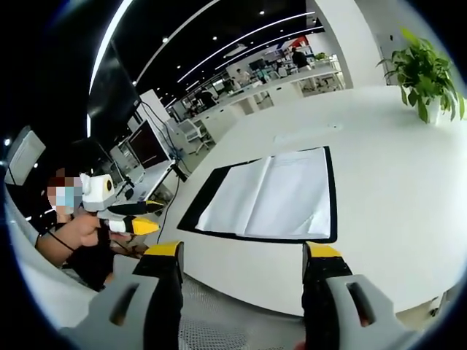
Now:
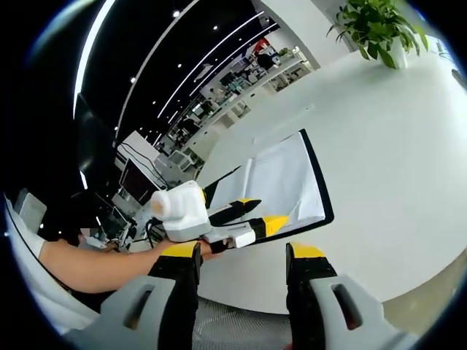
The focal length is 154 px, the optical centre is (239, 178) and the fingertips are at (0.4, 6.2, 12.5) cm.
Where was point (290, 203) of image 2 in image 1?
[303, 214]
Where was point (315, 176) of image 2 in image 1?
[329, 195]
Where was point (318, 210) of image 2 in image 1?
[326, 229]
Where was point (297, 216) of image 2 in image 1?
[308, 229]
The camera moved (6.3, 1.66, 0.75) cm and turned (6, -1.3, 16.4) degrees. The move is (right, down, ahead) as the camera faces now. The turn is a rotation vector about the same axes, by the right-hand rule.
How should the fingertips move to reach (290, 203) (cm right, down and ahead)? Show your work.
Same point in image 1: (303, 214)
Lens distortion: too large to triangulate
Depth ~ 27.7 cm
Right of the camera ~ 9.6 cm
Down from the camera ~ 4.8 cm
Offset = (right, down, depth) - fingertips = (9.6, 4.8, 27.7) - (0.4, 6.2, 12.5) = (9.2, -1.4, 15.2) cm
Is that point where the fingertips would close? no
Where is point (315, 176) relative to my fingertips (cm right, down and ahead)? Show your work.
Same point in image 1: (329, 195)
Lens distortion: too large to triangulate
Depth ~ 28.2 cm
Right of the camera ~ 15.1 cm
Down from the camera ~ -0.4 cm
Offset = (right, down, depth) - fingertips = (15.1, -0.4, 28.2) - (0.4, 6.2, 12.5) = (14.7, -6.6, 15.7) cm
Is that point where the fingertips would close? no
